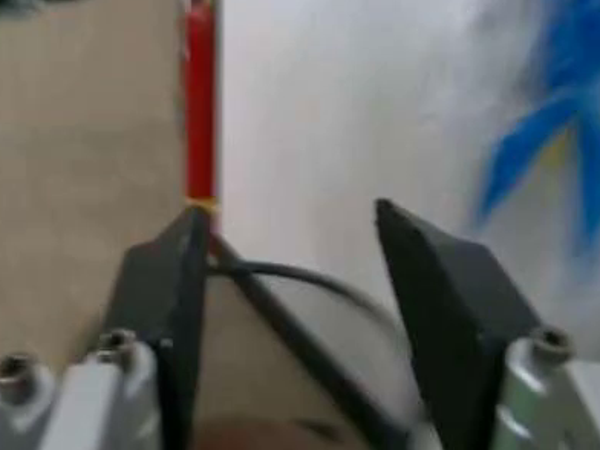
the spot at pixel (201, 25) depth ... 42 inches
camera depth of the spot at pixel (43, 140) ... 80 inches
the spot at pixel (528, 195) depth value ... 19 inches
